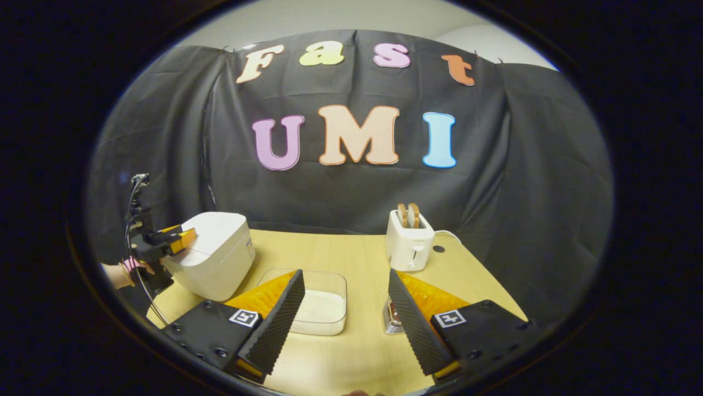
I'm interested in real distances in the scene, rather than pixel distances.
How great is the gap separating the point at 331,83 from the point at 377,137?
0.367m

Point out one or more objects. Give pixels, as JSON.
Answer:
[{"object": "clear rice tray", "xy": [321, 304]}]

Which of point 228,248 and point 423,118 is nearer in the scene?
point 228,248

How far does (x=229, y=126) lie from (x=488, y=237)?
154.6 centimetres

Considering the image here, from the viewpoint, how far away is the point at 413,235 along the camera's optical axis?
18.12 inches

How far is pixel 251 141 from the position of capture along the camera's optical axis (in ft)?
2.287

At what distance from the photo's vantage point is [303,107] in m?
0.657

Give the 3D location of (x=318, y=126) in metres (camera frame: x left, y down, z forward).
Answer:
(0.140, -0.381, 0.691)

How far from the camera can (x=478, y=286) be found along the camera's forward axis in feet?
1.265

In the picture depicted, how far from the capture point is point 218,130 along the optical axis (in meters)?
0.622

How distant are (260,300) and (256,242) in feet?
2.152

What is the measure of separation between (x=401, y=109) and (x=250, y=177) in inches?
31.70

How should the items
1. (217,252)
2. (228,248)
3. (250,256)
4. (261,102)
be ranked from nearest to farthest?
(217,252) < (228,248) < (250,256) < (261,102)

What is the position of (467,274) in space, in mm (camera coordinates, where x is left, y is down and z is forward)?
(-398, 277, 451)

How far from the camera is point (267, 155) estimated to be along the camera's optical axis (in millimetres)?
737

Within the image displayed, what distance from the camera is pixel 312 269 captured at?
518 mm

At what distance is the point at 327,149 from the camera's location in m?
0.728

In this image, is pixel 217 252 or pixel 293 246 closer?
pixel 217 252
